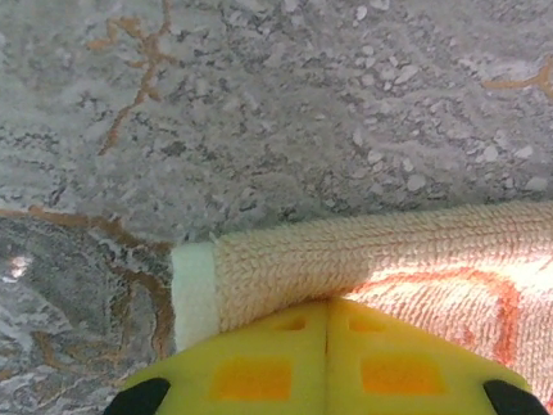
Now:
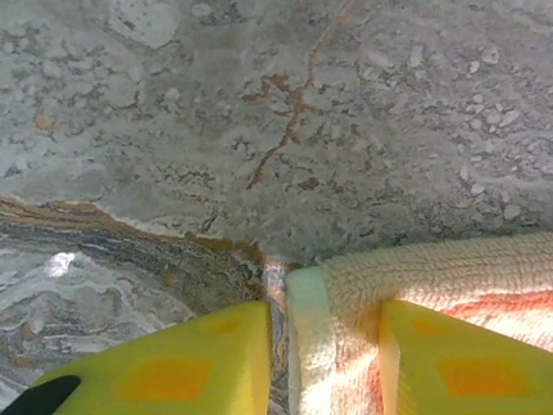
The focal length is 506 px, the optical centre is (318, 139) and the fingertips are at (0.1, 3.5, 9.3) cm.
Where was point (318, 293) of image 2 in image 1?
[205, 270]
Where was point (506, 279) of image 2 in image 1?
[418, 259]
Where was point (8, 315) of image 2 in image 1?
out of view
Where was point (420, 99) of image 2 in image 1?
[299, 50]
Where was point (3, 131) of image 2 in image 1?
out of view
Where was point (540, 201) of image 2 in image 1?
[448, 170]
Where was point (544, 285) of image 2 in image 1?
[459, 264]
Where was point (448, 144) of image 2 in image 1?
[336, 104]
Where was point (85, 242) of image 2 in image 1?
out of view
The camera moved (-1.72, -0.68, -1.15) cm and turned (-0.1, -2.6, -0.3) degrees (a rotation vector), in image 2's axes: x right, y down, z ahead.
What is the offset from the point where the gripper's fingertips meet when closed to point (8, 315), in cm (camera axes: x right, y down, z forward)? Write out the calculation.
In image 1: out of view, so can't triangulate
Estimated depth ≈ 9.1 cm
Right of the camera = (x - centre x) · depth / focal length = (8 - 318) · 9.1 / 506 = -5.6 cm
Down from the camera = (y - centre y) · depth / focal length = (315 - 139) · 9.1 / 506 = 3.2 cm
Offset = (right, down, depth) - fingertips = (-5.6, 3.2, 9.1) - (0.1, 3.5, 9.3) = (-5.7, -0.3, -0.2) cm
Between the fingers? no
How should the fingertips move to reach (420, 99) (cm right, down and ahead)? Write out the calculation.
In image 1: (299, 50)
Lens distortion: small
Corrected for the turn = (299, 50) rotated by (0.1, 2.6, 0.3) degrees = (322, 49)
Parallax in x = 322 - 420 = -98 px
Pixels from centre = 322 - 318 = 4 px
Depth = (focal length · move right - pixels from centre · move ahead) / parallax = (506 · (-1.72) - 4 · (-1.15)) / (-98) = (-870.32 - (-4.6)) / (-98) = -865.72 / (-98) = 8.8 cm
Right of the camera = (x - centre x) · depth / focal length = (420 - 318) · 8.8 / 506 = 1.8 cm
Down from the camera = (y - centre y) · depth / focal length = (99 - 139) · 8.8 / 506 = -0.7 cm
Offset = (right, down, depth) - fingertips = (1.8, -0.7, 8.8) - (0.1, 3.5, 9.3) = (1.7, -4.2, -0.5) cm
Between the fingers? no
